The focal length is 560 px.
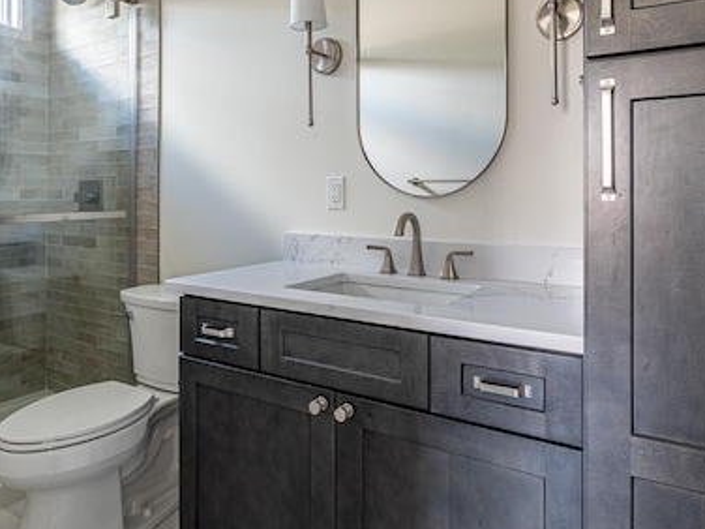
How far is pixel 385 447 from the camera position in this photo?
1240 mm

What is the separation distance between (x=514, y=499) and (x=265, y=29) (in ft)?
5.80

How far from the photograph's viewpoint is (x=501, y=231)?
1649 millimetres

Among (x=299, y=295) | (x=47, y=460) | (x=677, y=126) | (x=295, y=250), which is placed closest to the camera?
(x=677, y=126)

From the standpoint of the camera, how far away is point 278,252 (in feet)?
6.87

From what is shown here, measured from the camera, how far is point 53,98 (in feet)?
7.86

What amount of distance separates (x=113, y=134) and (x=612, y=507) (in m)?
2.37

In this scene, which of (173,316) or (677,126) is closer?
(677,126)

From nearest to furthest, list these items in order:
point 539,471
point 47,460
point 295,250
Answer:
point 539,471 → point 47,460 → point 295,250

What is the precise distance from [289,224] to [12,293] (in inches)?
50.4

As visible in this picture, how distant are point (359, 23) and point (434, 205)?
26.6 inches

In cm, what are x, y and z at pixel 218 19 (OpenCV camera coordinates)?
(-54, -99, 219)

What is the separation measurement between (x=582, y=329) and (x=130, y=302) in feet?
5.60

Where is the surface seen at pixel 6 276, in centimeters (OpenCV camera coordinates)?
(-144, 4, 233)

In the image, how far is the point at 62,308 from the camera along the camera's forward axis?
253 centimetres

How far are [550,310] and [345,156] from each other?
3.10 feet

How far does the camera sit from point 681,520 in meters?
0.92

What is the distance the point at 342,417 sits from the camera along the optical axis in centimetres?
127

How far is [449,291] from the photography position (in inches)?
63.2

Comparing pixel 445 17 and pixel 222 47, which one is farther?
pixel 222 47

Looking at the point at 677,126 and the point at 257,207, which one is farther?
the point at 257,207

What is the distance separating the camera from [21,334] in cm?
245

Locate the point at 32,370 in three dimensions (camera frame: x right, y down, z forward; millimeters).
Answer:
(-1409, 460, 2500)
